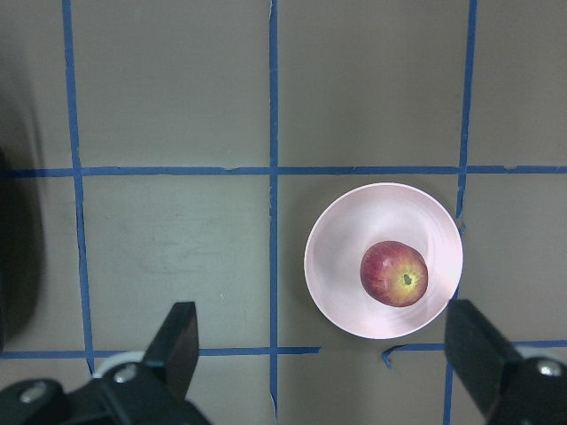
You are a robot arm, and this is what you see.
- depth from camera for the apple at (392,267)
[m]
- 0.465 m
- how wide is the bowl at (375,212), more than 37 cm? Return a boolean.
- false
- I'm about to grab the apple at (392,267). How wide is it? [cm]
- 7.6 cm
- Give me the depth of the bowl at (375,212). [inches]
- 20.5 in
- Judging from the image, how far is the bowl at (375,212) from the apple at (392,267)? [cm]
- 8.2 cm
